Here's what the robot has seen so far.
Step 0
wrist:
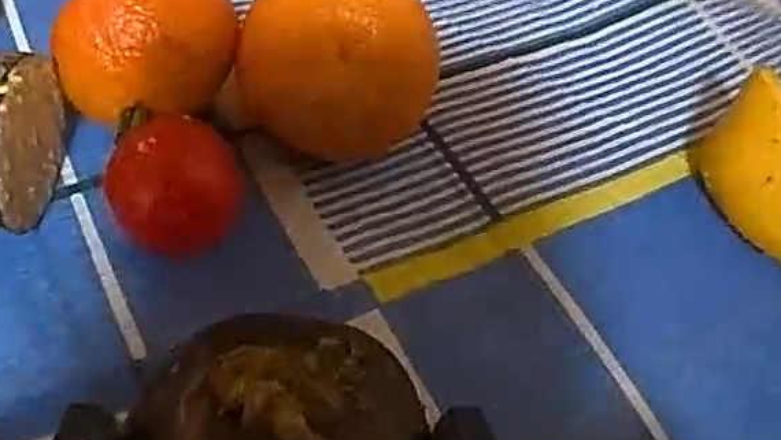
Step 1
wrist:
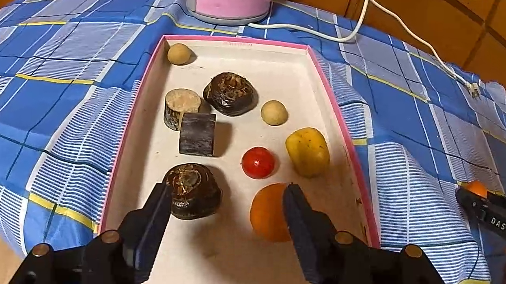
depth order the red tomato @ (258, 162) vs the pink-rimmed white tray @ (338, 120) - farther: The pink-rimmed white tray
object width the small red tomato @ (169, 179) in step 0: 2.7 cm
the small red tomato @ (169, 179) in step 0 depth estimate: 15.2 cm
